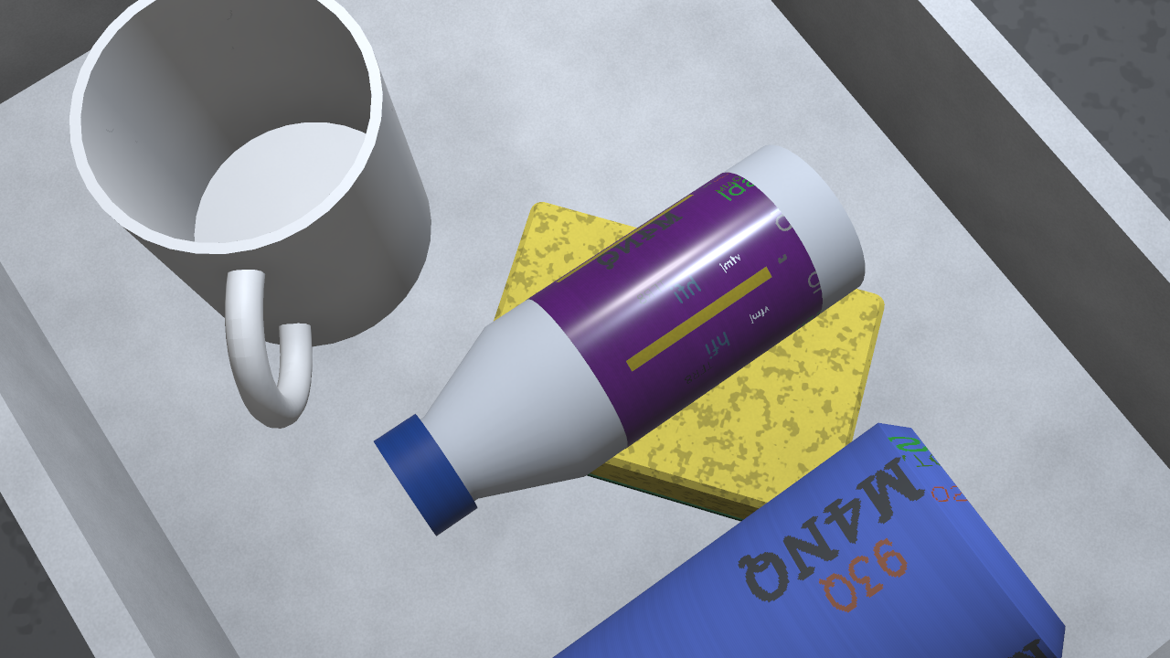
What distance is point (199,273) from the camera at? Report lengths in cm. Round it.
32
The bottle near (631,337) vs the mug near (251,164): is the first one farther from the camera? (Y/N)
N
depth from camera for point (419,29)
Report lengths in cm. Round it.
42
